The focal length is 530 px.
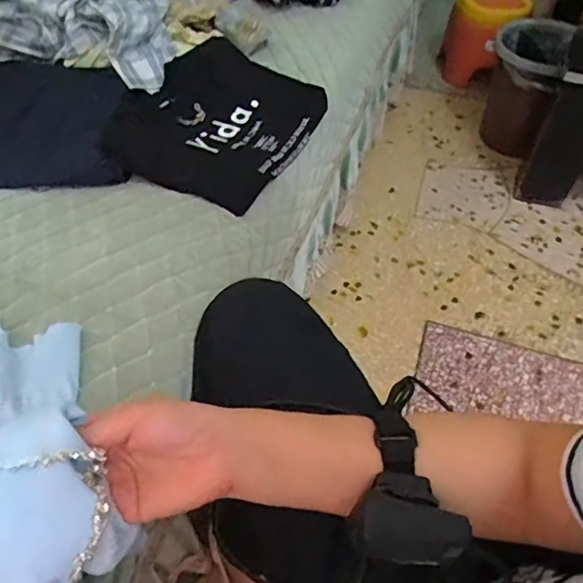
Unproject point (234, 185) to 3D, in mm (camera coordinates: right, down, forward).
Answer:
(-79, -146, 730)

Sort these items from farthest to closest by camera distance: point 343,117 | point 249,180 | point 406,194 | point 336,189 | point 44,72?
point 406,194 > point 336,189 > point 343,117 > point 44,72 > point 249,180

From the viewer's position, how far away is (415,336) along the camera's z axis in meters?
1.127

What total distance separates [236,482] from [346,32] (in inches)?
39.00

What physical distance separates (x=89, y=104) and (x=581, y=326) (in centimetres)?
105.0

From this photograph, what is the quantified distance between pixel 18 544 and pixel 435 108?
5.206ft

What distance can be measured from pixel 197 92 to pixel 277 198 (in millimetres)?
240

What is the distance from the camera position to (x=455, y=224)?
1.317 m

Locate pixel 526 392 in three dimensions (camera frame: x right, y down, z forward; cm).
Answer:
(46.6, 19.9, 104.4)

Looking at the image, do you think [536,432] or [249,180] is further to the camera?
[249,180]

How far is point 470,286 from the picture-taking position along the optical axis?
1.207 meters

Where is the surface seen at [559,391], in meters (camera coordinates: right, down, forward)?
(0.531, 0.198, 1.045)

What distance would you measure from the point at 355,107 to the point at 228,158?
0.392 metres

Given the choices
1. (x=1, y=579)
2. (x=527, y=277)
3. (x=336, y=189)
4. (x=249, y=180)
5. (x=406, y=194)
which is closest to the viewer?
(x=1, y=579)

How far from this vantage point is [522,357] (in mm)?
1094

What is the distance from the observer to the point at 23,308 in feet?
1.958

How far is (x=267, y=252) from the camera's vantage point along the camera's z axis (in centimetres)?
76.8

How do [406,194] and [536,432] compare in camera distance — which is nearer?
[536,432]

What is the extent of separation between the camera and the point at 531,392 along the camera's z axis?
1045 millimetres

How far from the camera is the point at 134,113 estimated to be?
79.0 centimetres

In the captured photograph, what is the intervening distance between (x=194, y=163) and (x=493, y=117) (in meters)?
0.980

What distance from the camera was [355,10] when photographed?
43.51 inches

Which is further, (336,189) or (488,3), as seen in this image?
(488,3)
